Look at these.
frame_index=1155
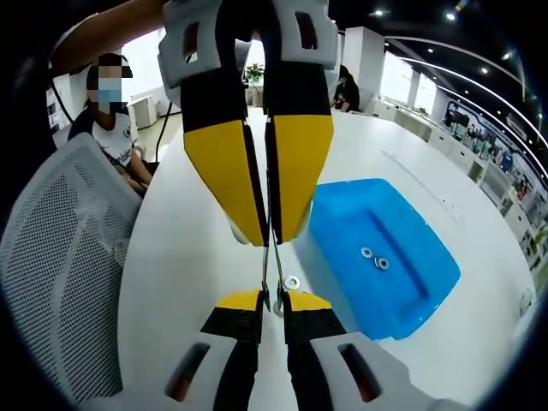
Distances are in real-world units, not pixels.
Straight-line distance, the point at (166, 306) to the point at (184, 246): seven centimetres.
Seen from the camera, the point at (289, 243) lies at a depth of twenty centimetres.
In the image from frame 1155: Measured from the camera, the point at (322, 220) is seventeen centimetres away.
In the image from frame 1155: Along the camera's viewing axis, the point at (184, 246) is eighteen centimetres out.
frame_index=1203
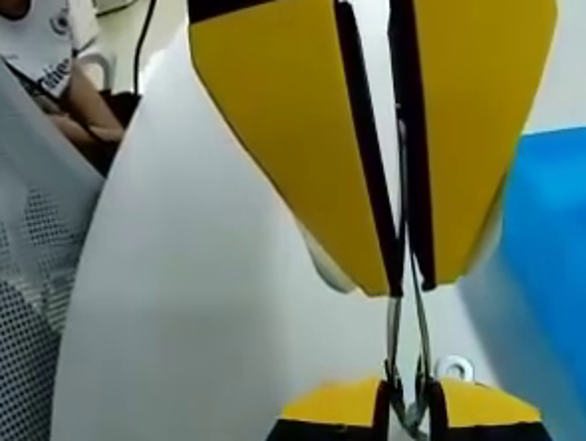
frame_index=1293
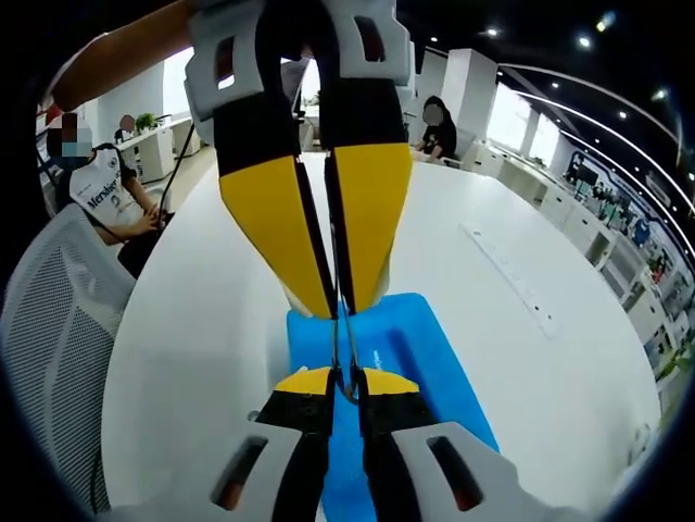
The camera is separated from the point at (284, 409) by seven centimetres.
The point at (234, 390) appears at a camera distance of sixteen centimetres.
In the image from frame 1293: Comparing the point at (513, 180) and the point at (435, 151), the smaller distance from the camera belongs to the point at (435, 151).
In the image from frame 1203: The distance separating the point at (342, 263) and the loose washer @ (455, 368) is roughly twelve centimetres.
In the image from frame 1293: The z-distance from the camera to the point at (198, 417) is thirteen centimetres.
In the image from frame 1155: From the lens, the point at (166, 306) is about thirteen centimetres away.
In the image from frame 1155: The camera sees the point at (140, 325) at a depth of eleven centimetres.
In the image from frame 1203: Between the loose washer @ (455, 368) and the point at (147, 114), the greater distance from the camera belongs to the point at (147, 114).
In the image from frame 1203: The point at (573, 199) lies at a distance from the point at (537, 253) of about seven centimetres.
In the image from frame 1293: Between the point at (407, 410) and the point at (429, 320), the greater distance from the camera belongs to the point at (429, 320).
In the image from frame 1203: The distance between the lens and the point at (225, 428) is fifteen centimetres.
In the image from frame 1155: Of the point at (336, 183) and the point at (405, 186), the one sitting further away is the point at (405, 186).
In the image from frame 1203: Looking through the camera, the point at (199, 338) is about eighteen centimetres away.
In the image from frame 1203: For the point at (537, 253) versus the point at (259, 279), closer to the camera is the point at (537, 253).
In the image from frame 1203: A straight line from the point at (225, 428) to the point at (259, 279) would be seven centimetres long.
